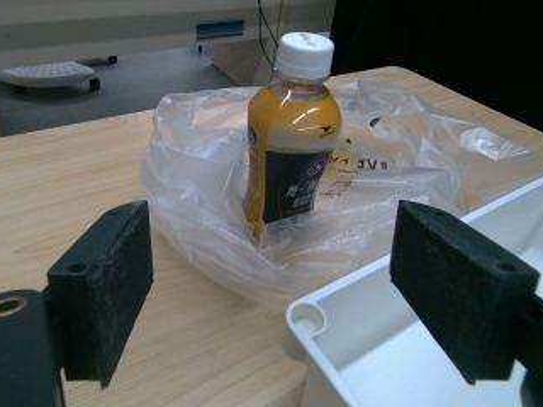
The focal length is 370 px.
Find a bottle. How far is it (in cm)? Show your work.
Pixel: (292, 114)
Edge pixels: (249, 134), (339, 137)
Span in pixels = √((339 − 249)² + (137 − 134)²) = 90 px
Real span ≈ 5.3 cm
Distance from the camera = focal length × real span ÷ span in pixels = 370 × 5.3 ÷ 90 = 21.8 cm
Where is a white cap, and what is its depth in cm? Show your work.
Pixel: (304, 53)
Edge pixels: (279, 51), (331, 60)
Span in pixels = √((331 − 279)² + (60 − 51)²) = 53 px
Real span ≈ 2.8 cm
Distance from the camera = focal length × real span ÷ span in pixels = 370 × 2.8 ÷ 53 = 19.5 cm
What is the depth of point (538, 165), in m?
0.299
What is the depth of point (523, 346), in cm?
6.7
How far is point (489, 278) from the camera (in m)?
0.068
